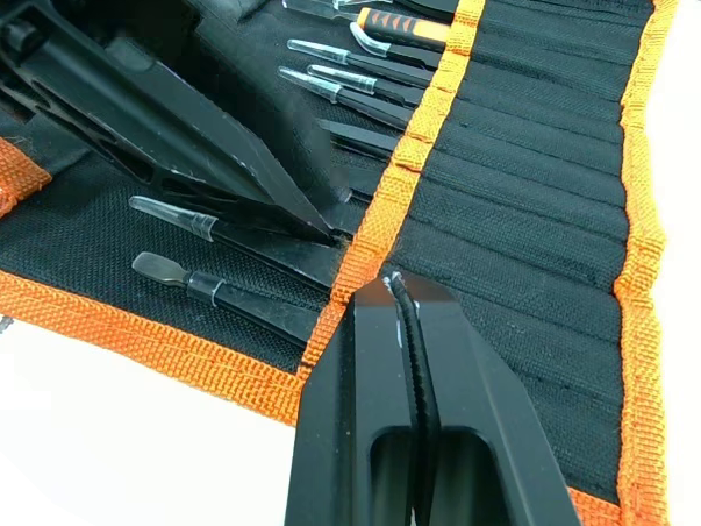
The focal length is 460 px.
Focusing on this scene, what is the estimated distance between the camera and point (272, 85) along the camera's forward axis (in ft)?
0.366

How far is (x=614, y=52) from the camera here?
162 mm

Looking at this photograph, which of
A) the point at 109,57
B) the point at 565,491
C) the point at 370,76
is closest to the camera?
the point at 565,491

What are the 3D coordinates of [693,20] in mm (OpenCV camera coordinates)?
(137, -97, 178)

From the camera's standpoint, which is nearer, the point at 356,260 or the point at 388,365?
the point at 388,365

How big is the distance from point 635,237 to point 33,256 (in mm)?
152

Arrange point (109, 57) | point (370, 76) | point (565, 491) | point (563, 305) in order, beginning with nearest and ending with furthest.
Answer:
point (565, 491), point (109, 57), point (563, 305), point (370, 76)

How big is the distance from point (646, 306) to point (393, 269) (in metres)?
0.060

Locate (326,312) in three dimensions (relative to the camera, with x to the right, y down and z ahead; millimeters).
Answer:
(-6, 12, 107)

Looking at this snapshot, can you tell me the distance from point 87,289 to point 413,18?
141 millimetres

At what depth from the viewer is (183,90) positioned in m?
0.090

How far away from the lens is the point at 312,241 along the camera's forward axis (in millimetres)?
112

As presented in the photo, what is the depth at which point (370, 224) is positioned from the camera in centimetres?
11.6

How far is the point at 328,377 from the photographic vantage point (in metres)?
0.065

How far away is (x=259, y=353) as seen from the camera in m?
0.102

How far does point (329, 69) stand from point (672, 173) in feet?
0.359

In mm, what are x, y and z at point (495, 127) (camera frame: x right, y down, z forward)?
(45, -42, 140)

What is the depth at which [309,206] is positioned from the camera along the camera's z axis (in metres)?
0.104

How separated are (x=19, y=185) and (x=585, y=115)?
6.61 inches

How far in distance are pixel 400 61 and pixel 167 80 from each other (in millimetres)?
94

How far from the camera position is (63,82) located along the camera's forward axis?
86 millimetres

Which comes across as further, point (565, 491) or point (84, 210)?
point (84, 210)
